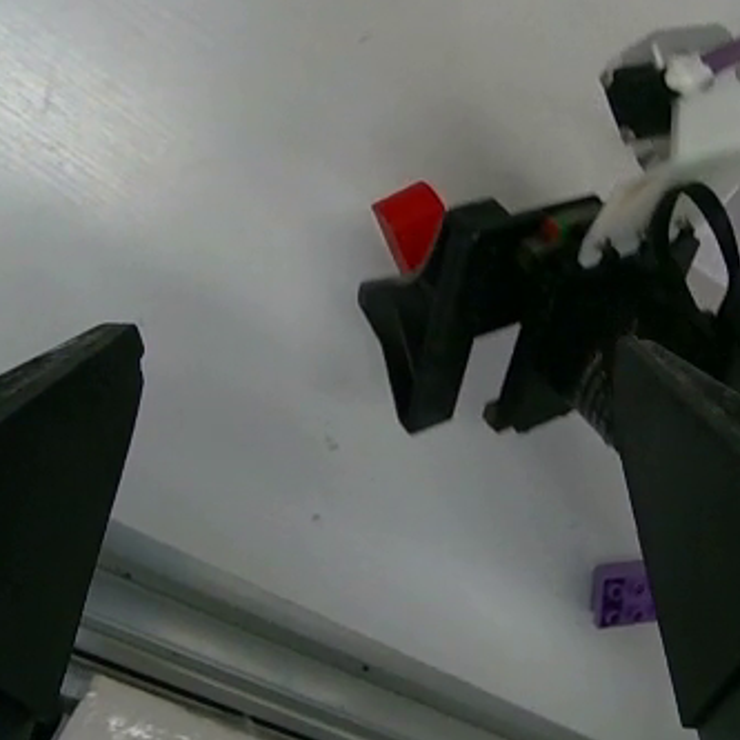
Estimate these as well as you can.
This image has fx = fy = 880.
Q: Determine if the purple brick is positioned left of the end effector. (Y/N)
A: N
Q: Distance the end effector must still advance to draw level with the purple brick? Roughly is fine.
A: Roughly 9 centimeters
